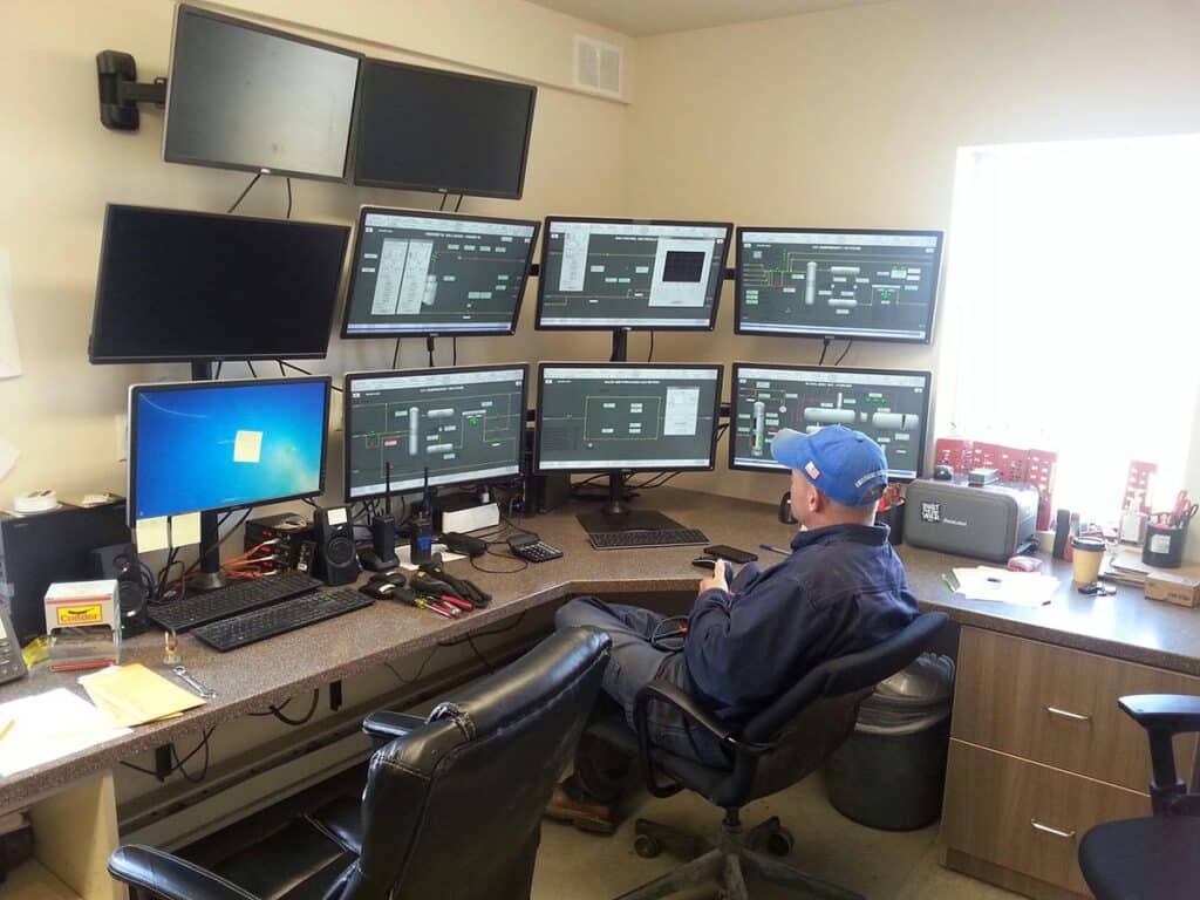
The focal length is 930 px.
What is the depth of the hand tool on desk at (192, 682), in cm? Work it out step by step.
Edge pixels: (172, 666), (213, 700)
True span ~ 10.0 cm
Apparent span = sqrt((213 - 172)**2 + (700 - 666)**2) = 53 px
Distance from the camera = focal length * true span / apparent span = 930 * 10.0 / 53 = 175.5 cm
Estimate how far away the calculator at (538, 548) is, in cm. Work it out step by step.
Edge pixels: (507, 538), (562, 557)
True span ~ 16.4 cm
Apparent span = sqrt((562 - 507)**2 + (557 - 538)**2) = 58 px
Distance from the camera = focal length * true span / apparent span = 930 * 16.4 / 58 = 263.0 cm
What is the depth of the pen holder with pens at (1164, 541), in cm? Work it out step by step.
Edge pixels: (1167, 524), (1160, 568)
True span ~ 12.1 cm
Apparent span = sqrt((1167 - 1160)**2 + (568 - 524)**2) = 45 px
Distance from the camera = focal length * true span / apparent span = 930 * 12.1 / 45 = 250.1 cm
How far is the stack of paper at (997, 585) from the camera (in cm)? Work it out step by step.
Edge pixels: (949, 579), (1056, 593)
True span ~ 28.9 cm
Apparent span = sqrt((1056 - 949)**2 + (593 - 579)**2) = 108 px
Distance from the camera = focal length * true span / apparent span = 930 * 28.9 / 108 = 248.9 cm
